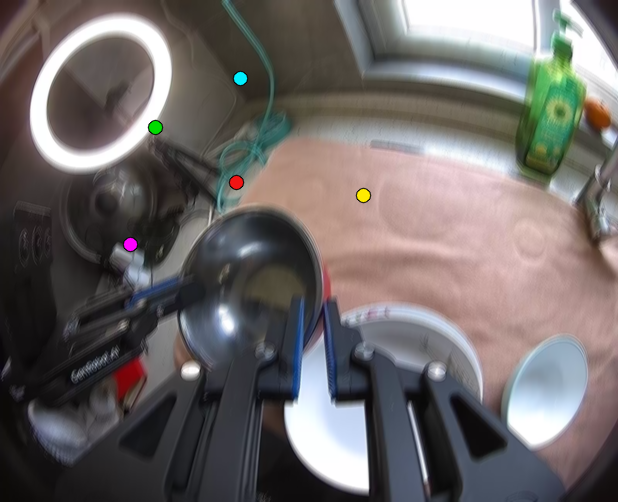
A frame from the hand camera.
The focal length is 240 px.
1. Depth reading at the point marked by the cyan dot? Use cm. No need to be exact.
50 cm
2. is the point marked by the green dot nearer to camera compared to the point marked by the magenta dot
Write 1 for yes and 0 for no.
1
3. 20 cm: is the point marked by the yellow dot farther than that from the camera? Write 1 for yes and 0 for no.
1
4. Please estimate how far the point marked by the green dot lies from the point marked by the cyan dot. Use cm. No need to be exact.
26 cm
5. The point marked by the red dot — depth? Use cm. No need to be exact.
49 cm
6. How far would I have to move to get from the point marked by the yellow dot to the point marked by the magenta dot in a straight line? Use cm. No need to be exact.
58 cm
